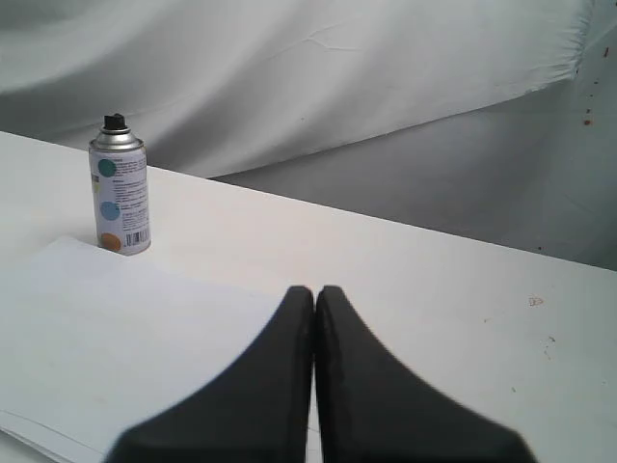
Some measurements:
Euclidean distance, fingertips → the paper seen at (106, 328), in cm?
Distance from the fingertips to the paper seen at (106, 328): 37.6 cm.
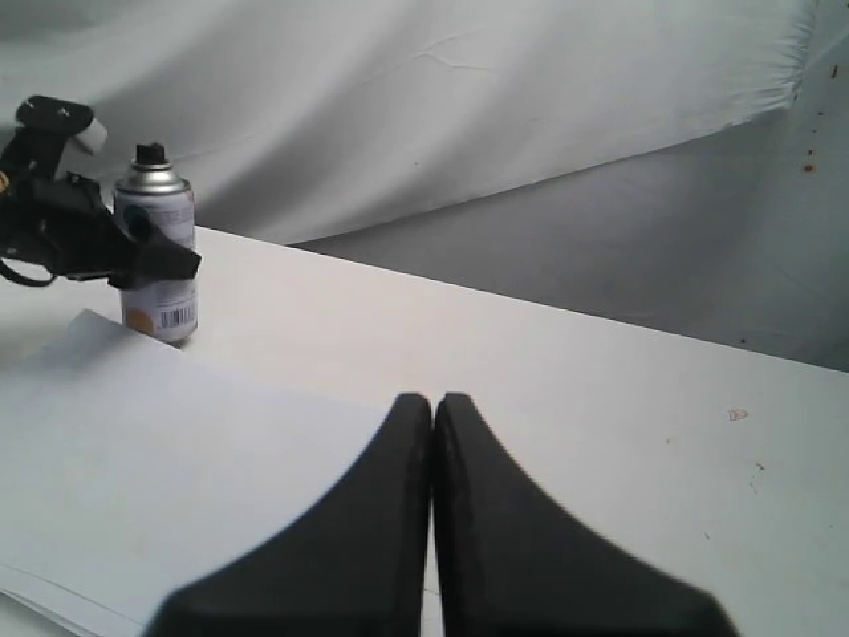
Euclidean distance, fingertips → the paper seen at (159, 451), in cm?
Distance from the fingertips to the paper seen at (159, 451): 37.3 cm.
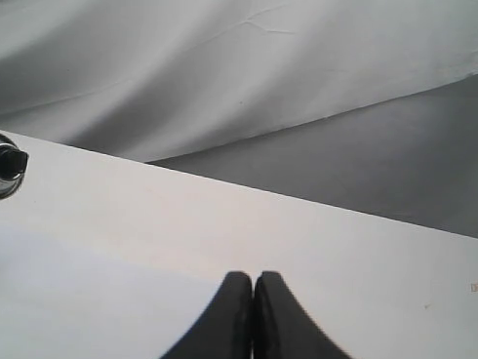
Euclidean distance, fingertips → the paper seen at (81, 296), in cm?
Distance from the fingertips to the paper seen at (81, 296): 38.8 cm.
